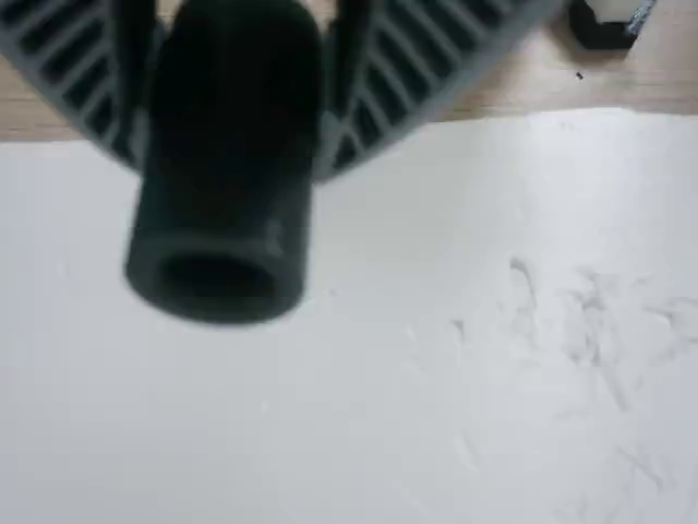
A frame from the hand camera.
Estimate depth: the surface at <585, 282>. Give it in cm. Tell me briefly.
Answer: 24.3 centimetres.
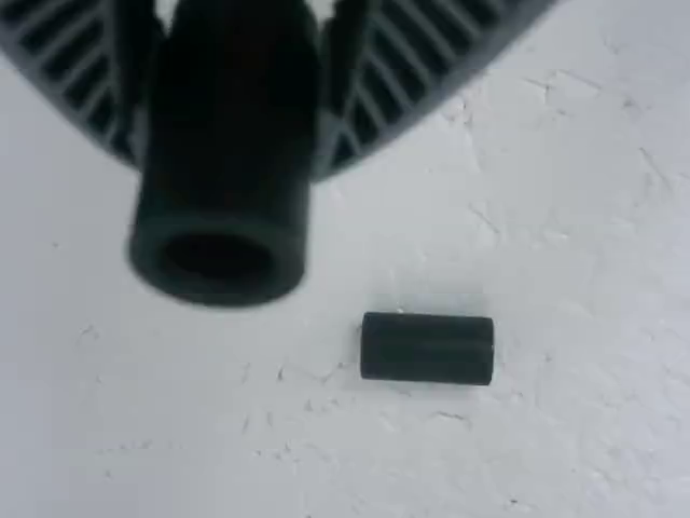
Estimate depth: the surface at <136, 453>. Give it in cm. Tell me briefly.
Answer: 24.1 centimetres.
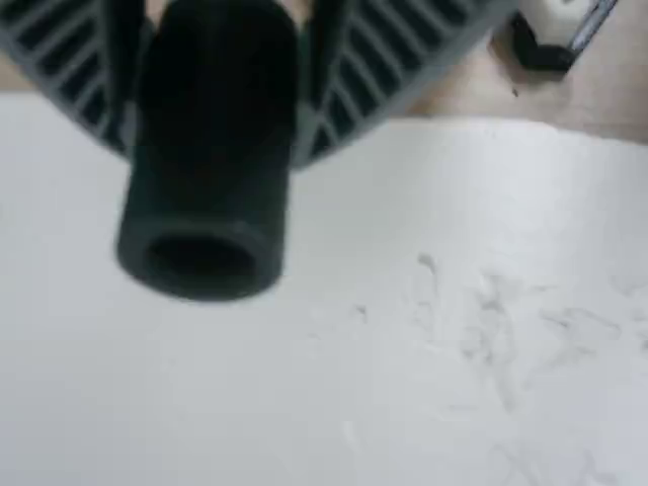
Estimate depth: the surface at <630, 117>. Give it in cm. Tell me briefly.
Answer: 22.4 centimetres.
